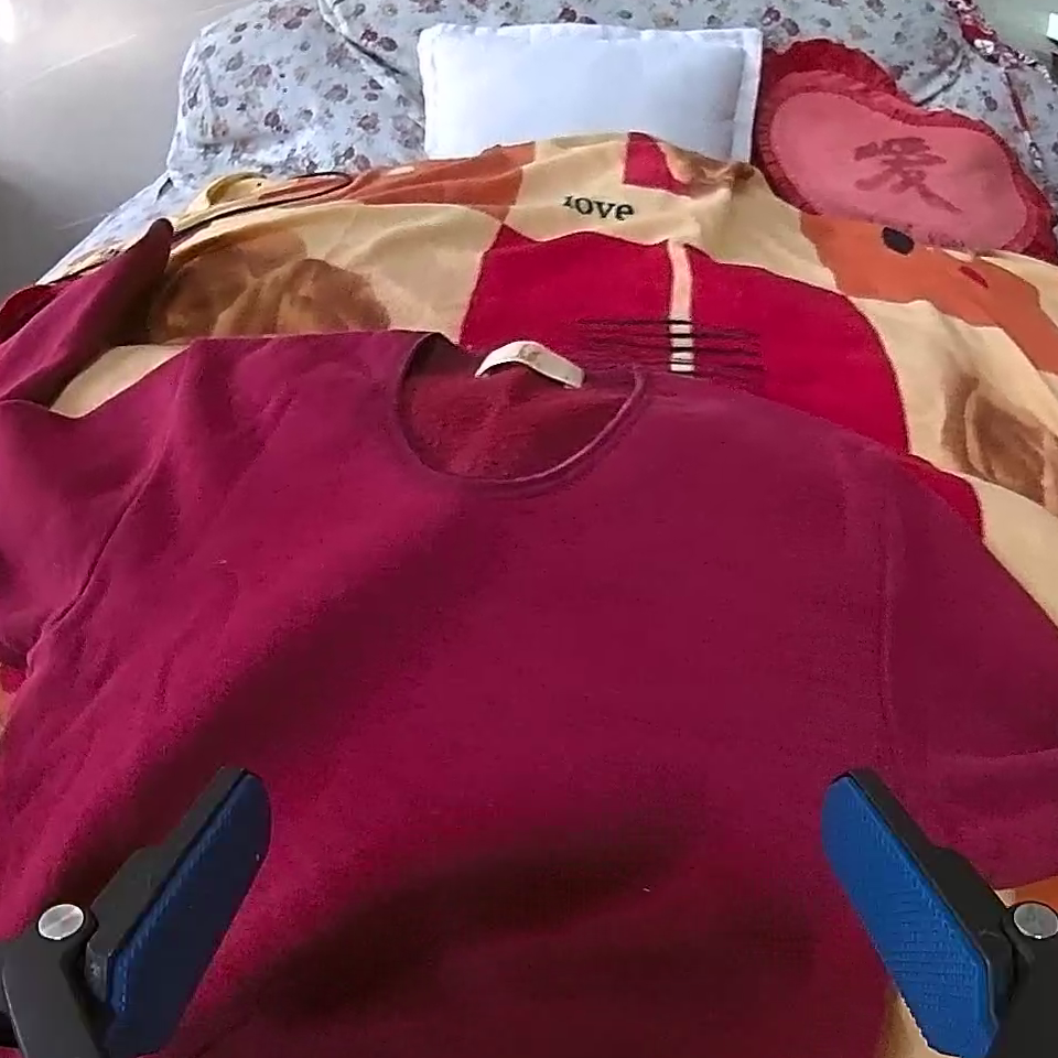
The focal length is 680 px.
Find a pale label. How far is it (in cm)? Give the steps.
Location: (531, 362)
Opposite edges: (486, 356), (580, 368)
Span in pixels = sqrt((580 - 486)^2 + (368 - 356)^2) = 95 px
Physical span: about 4.2 cm
Distance = focal length * physical span / span in pixels = 680 * 4.2 / 95 = 30.1 cm
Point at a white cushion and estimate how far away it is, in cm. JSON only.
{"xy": [585, 86], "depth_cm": 59.8}
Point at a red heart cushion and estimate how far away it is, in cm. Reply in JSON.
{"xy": [905, 168], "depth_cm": 58.3}
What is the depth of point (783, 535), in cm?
23.6
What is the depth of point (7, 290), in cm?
121.6
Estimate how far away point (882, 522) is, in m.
0.24
